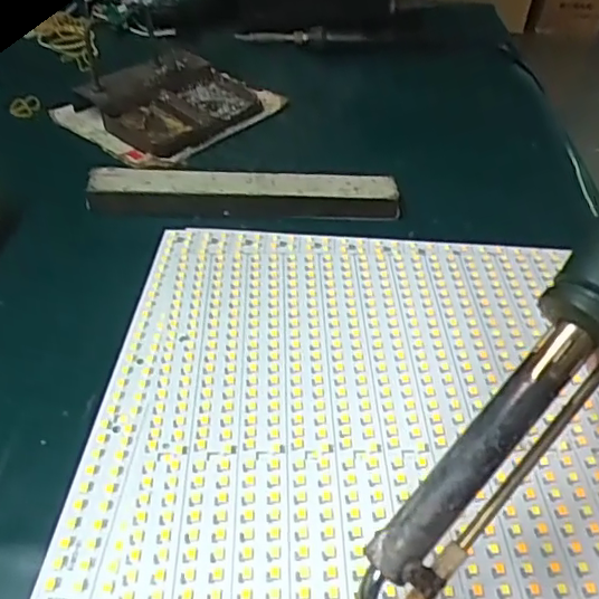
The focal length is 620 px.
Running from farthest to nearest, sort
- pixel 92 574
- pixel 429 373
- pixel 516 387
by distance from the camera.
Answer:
pixel 429 373 → pixel 92 574 → pixel 516 387

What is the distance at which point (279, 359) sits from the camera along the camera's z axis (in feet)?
0.88

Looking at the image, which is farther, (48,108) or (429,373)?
(48,108)

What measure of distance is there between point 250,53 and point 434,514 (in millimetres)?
542

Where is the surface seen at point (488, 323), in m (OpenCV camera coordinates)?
(0.087, 0.011, 0.286)

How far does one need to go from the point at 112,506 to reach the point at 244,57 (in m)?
0.51

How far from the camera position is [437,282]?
306 millimetres

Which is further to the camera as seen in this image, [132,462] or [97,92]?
[97,92]

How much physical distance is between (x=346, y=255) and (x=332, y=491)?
135mm

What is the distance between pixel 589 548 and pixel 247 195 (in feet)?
0.91

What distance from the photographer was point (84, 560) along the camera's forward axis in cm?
20.2

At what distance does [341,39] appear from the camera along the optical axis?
588 millimetres

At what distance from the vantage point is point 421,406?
251 mm

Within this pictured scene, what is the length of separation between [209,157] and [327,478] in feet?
1.00

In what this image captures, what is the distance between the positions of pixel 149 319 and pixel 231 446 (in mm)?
82

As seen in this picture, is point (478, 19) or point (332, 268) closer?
point (332, 268)

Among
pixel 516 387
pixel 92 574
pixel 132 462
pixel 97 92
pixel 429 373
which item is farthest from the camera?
pixel 97 92

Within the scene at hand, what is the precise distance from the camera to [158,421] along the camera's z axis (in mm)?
241

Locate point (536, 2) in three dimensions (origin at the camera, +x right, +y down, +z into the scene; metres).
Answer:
(0.966, -1.207, 2.541)

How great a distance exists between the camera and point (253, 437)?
237mm

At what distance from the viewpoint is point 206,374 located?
260 millimetres

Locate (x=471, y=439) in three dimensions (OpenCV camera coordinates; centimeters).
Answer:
(4.5, 3.7, 16.5)

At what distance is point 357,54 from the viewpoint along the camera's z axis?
0.59 meters
